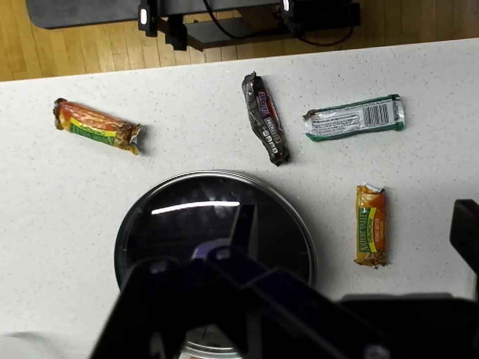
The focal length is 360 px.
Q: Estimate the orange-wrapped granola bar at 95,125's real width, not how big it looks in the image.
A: around 0.040 m
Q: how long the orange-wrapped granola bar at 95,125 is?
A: around 0.122 m
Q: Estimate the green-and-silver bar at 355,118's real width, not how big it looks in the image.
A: around 0.040 m
